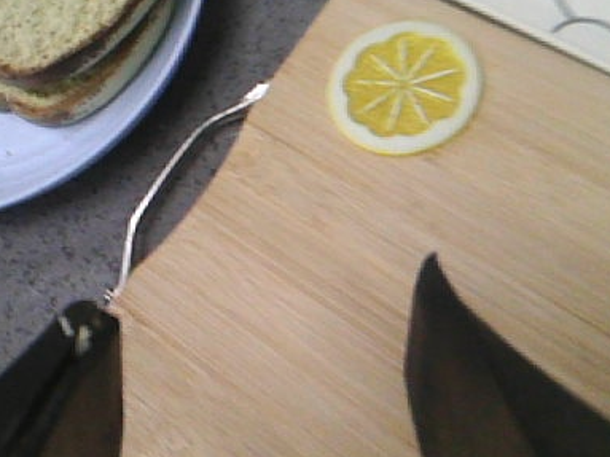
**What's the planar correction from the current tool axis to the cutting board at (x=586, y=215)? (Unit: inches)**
The alignment correction needed for the cutting board at (x=586, y=215) in the gripper frame is 4.6 inches to the right and 2.1 inches down.

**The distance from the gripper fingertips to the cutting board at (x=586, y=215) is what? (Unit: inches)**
The fingertips are 7.9 inches from the cutting board at (x=586, y=215).

